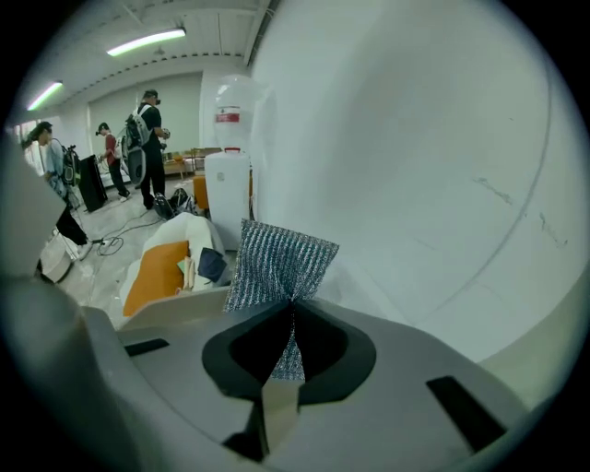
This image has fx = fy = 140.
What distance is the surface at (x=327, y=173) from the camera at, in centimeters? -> 29.1
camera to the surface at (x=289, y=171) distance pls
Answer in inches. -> 19.3
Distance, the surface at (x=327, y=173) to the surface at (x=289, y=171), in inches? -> 9.4
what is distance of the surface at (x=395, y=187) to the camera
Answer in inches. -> 6.2
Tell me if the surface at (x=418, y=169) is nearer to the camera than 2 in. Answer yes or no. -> no
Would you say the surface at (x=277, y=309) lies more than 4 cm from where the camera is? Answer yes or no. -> yes
